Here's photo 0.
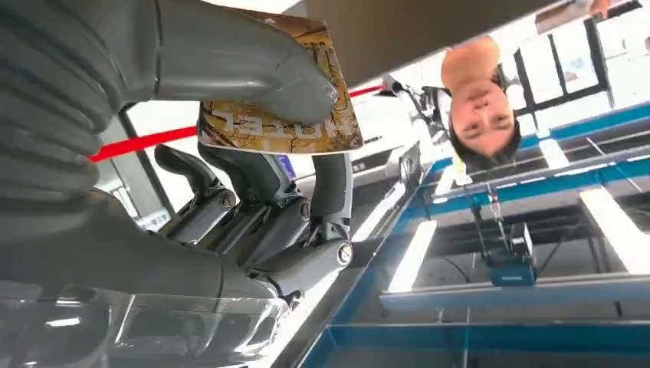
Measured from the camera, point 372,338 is 2.50 m away.
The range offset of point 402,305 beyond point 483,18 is 2.51 m.
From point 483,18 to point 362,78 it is 0.11 m.
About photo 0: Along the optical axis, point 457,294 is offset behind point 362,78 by 2.18 m.
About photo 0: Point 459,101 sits 0.84 m from the camera.
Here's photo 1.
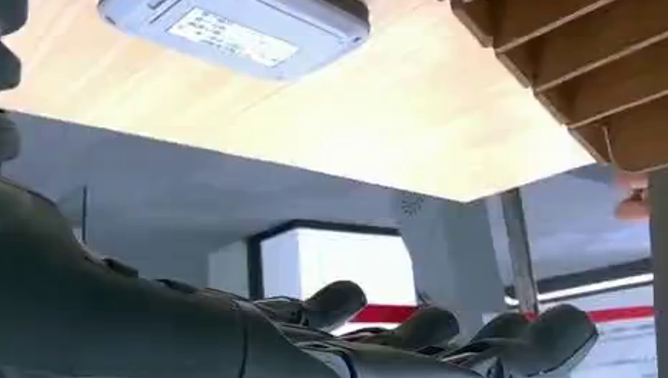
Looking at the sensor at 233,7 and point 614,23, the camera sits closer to point 614,23.
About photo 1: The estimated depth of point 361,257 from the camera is 4.19 m.
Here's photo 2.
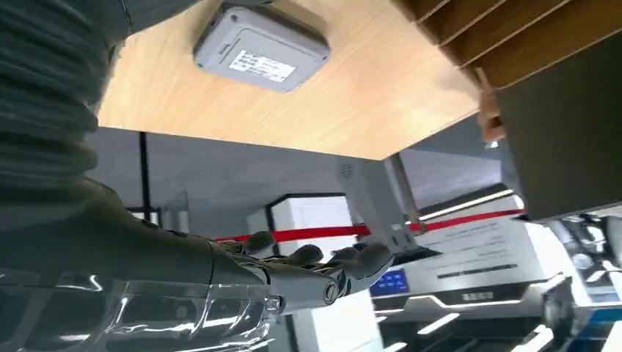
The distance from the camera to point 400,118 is 0.60 m.
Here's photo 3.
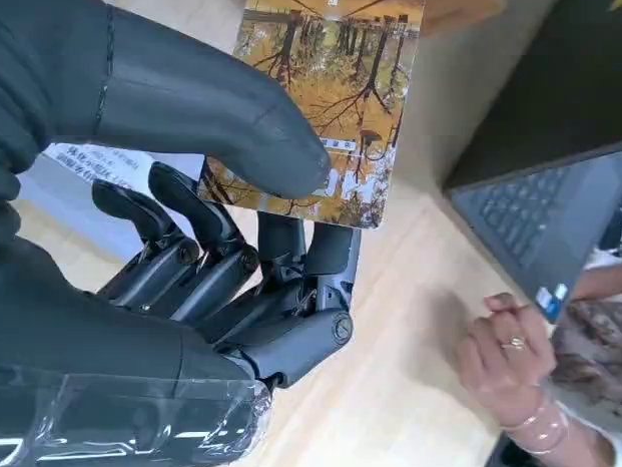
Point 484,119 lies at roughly 0.39 m from the camera.
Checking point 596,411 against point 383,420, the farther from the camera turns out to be point 596,411.
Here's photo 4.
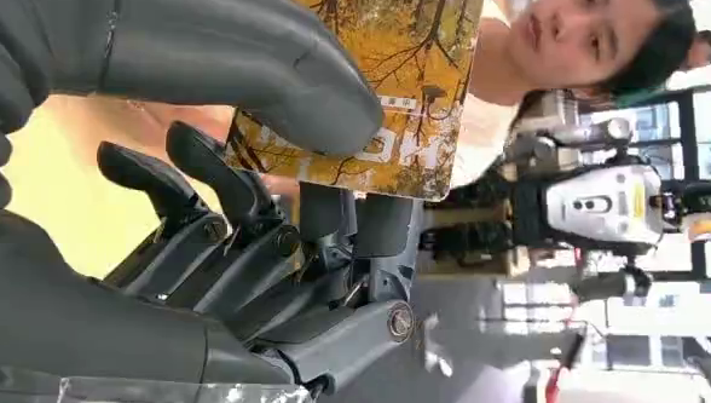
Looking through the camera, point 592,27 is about 0.72 m away.
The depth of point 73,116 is 0.45 m.
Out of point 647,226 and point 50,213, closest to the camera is point 50,213.
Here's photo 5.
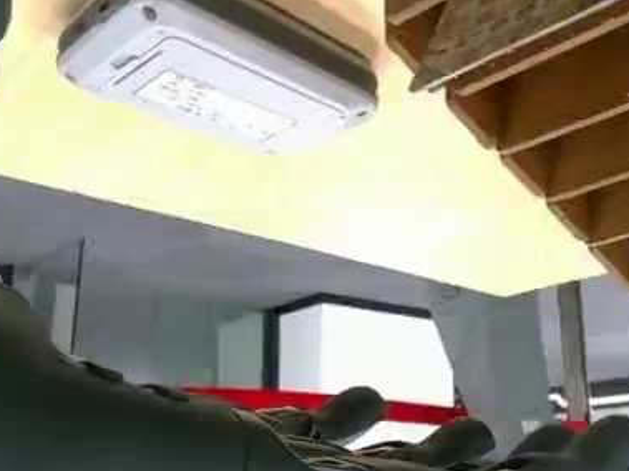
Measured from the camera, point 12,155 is 0.46 m away.
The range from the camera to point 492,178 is 0.48 m.
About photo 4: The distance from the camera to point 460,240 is 2.25 m.
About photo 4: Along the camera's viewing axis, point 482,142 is 0.88 m out.
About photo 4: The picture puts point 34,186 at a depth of 0.41 m.
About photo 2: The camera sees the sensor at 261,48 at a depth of 0.29 m.
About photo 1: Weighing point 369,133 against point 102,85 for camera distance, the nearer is point 102,85.
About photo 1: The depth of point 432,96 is 0.49 m.
